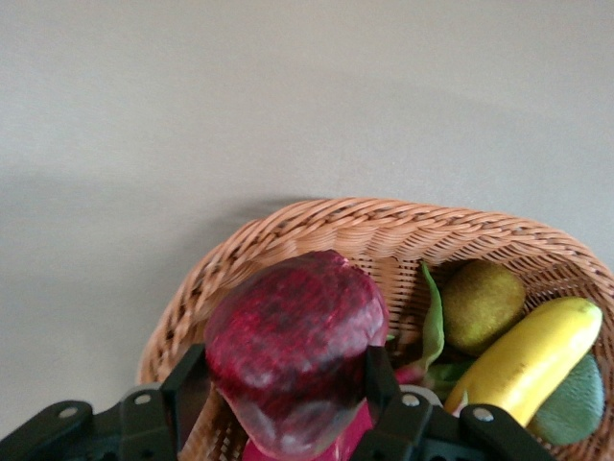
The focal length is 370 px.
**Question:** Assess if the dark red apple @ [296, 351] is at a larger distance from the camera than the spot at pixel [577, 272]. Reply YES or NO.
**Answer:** NO.

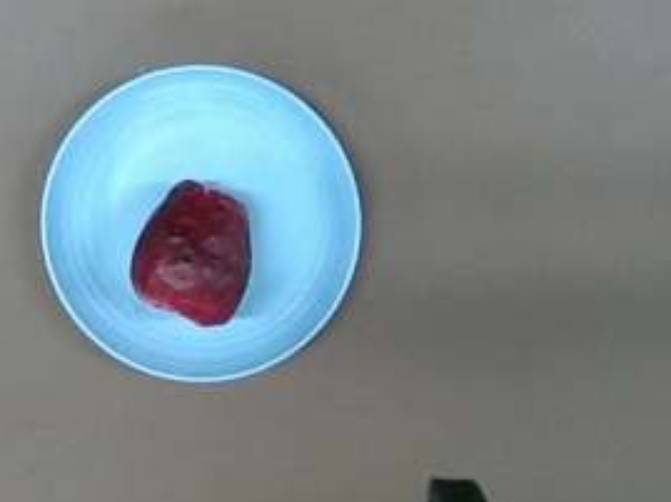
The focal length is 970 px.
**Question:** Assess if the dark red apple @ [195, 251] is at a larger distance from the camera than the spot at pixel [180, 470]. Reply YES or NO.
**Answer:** NO.

